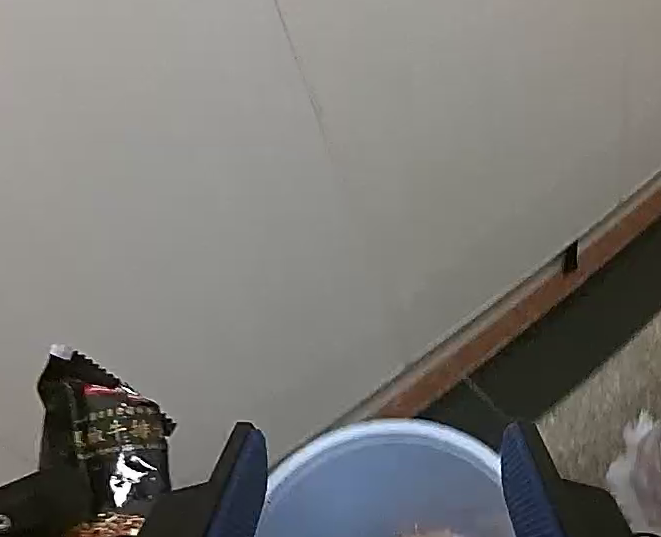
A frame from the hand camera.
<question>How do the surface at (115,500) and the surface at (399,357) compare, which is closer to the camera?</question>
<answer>the surface at (115,500)</answer>
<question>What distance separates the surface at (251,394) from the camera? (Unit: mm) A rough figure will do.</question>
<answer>628 mm</answer>
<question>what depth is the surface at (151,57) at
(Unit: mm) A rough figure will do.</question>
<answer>380 mm</answer>
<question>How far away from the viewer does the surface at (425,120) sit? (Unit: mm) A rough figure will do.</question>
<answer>541 mm</answer>
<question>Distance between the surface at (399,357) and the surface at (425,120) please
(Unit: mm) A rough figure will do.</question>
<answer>308 mm</answer>
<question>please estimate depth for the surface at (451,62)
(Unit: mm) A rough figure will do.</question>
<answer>516 mm</answer>
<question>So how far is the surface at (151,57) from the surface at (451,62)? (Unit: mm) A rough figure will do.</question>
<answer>266 mm</answer>
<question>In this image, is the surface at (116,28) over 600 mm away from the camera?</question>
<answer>nope</answer>
